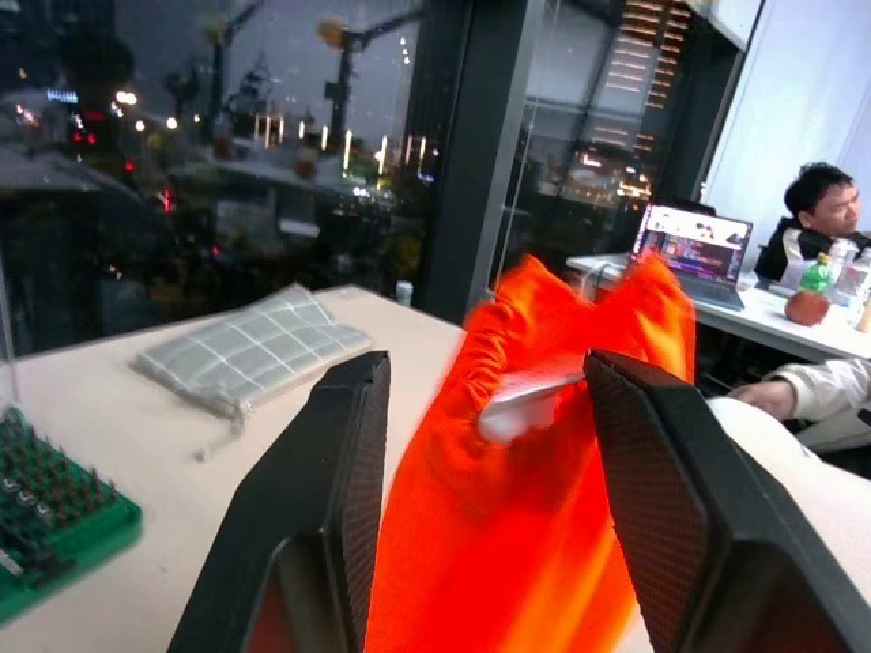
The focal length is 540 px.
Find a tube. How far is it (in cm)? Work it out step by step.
Position in the image: (532, 396)
Endpoints: (502, 378), (553, 414)
Span in the image = √((553 - 502)² + (414 - 378)²) = 62 px
Actual span ≈ 1.3 cm
Depth = focal length · actual span / span in the image = 540 · 1.3 / 62 = 11.3 cm
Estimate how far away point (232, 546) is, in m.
0.060
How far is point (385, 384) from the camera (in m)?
0.098
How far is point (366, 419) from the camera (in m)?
0.079
